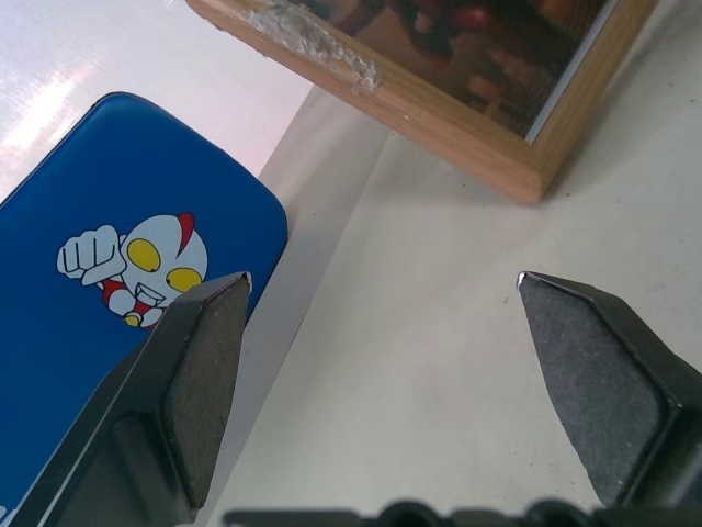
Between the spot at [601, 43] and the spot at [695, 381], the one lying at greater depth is the spot at [601, 43].
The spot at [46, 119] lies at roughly 58.5 centimetres from the camera.
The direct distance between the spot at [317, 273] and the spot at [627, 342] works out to 23.0 centimetres.
